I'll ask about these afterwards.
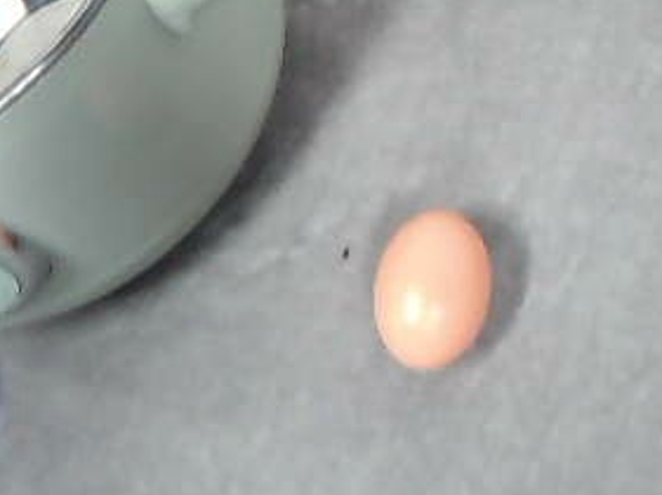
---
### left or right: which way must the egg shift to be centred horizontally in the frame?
Left

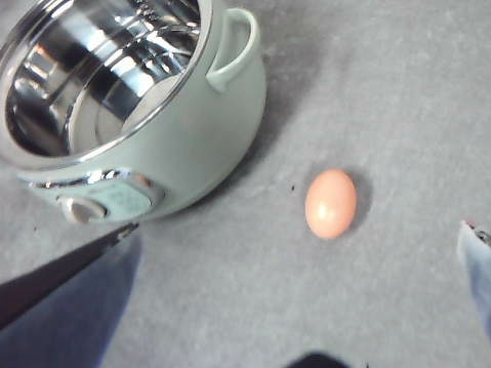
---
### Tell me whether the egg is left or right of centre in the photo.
Right

